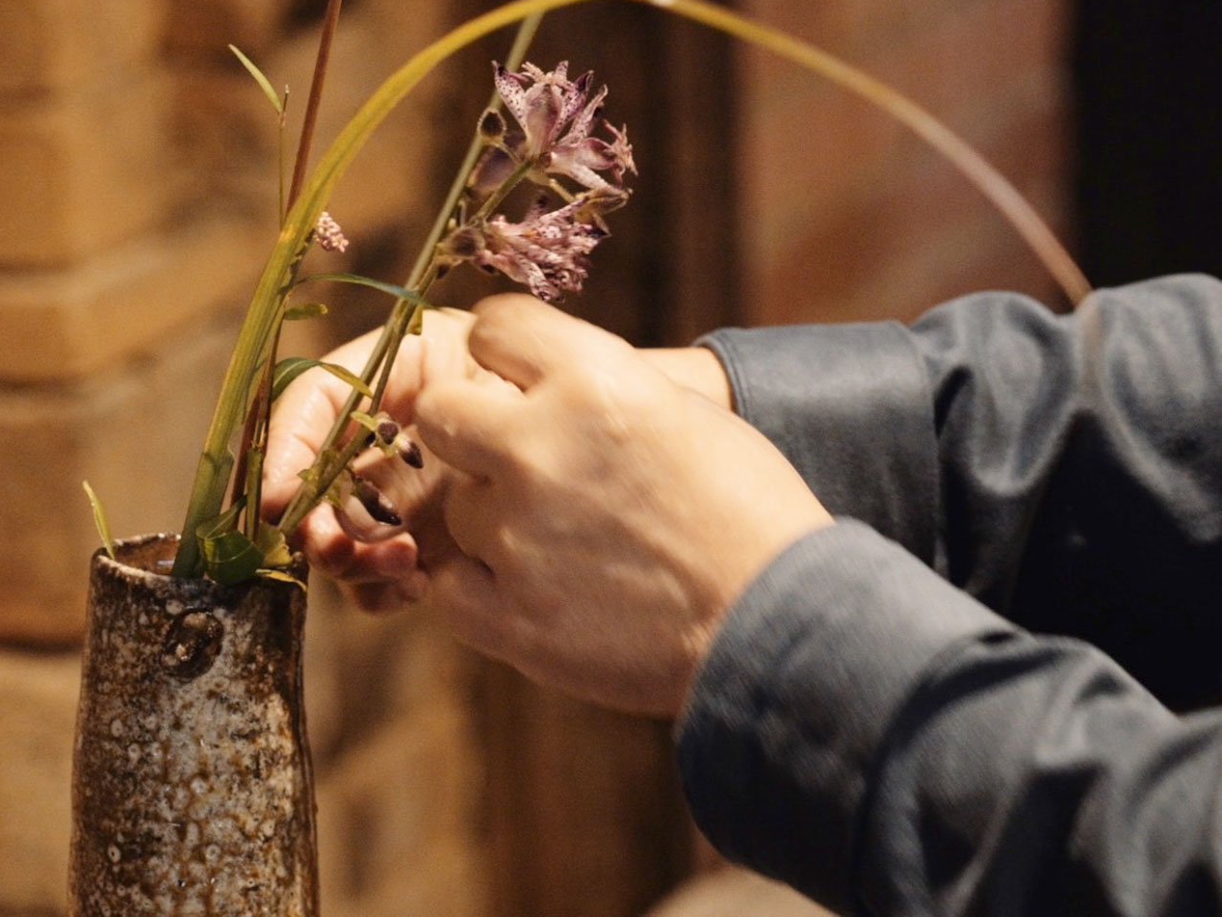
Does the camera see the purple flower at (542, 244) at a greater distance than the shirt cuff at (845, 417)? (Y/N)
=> N
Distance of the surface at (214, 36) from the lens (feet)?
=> 4.2
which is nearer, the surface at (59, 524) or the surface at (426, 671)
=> surface at (59, 524)
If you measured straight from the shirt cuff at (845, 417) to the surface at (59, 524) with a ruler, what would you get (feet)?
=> 1.4
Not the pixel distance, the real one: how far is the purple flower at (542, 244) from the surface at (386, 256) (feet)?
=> 2.7
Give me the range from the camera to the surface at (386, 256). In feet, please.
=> 4.8
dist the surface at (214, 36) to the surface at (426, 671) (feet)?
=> 1.4
